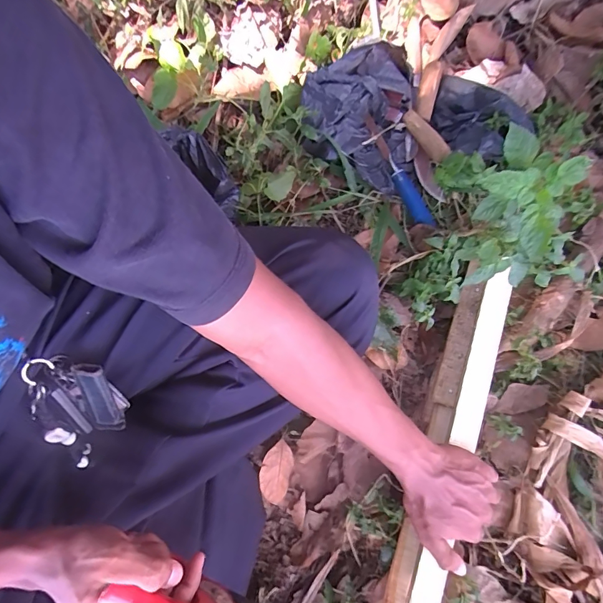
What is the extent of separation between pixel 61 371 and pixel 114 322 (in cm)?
6.7

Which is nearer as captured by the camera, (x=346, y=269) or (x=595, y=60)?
(x=346, y=269)

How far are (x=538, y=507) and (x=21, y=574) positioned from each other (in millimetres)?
519

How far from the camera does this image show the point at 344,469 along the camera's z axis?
0.507m

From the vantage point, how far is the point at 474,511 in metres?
0.414

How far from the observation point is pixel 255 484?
496 mm

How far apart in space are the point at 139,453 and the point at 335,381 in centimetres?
23.1

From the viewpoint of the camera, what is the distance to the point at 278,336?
0.963ft

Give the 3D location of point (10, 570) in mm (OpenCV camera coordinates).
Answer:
(-210, 195, 294)

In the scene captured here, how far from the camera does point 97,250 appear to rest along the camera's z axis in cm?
21.7

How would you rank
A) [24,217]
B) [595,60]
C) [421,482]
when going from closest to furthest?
[24,217]
[421,482]
[595,60]

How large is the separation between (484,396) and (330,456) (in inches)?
8.21

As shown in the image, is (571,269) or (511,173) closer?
(511,173)

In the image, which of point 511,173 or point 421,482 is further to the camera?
point 421,482

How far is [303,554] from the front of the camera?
0.494 m

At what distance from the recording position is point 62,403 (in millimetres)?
382

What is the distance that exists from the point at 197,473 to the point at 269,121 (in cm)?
42.8

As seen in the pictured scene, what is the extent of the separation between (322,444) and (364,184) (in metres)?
0.357

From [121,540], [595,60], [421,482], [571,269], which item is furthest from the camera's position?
[595,60]

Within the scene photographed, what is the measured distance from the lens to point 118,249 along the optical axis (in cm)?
22.0

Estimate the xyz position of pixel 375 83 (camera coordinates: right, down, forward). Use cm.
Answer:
(9.3, -27.4, 49.3)

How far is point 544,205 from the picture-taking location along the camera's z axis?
35.1 cm

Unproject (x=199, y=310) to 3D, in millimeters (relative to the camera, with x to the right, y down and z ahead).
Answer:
(-66, 6, 259)
